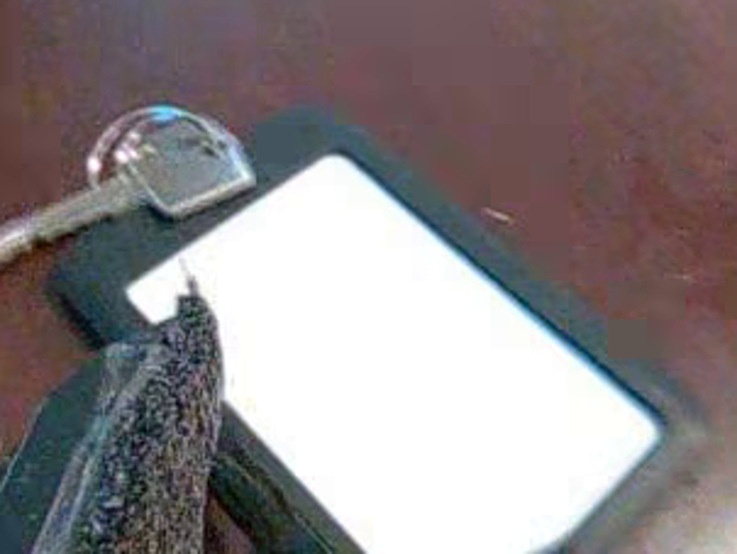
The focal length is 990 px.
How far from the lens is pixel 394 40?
0.212 metres

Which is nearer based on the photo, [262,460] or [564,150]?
[262,460]

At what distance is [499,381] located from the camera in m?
0.154

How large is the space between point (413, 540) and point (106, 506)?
7.0 cm

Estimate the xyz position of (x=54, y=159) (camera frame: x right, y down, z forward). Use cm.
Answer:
(-5.9, -2.2, 18.8)

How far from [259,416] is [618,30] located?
120mm

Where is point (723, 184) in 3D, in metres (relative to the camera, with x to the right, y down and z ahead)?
(0.067, -0.018, 0.185)

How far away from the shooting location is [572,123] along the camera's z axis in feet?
0.640

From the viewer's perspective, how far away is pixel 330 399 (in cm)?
15.3

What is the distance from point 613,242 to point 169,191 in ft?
0.262

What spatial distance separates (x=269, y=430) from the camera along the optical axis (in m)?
0.150

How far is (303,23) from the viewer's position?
21.4cm

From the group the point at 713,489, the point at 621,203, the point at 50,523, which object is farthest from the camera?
the point at 621,203

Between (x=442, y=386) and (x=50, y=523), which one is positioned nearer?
(x=50, y=523)

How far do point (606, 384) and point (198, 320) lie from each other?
73 mm

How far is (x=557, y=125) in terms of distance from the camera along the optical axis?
194mm

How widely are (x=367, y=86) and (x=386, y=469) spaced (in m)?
0.088

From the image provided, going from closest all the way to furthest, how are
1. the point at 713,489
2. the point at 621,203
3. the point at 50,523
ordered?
1. the point at 50,523
2. the point at 713,489
3. the point at 621,203

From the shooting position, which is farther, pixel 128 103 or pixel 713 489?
pixel 128 103

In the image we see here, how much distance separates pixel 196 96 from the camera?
0.199 m

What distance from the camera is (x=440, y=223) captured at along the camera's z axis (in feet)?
0.575

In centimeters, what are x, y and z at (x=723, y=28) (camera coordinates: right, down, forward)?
(7.8, -5.4, 21.1)

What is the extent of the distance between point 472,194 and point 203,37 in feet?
0.231
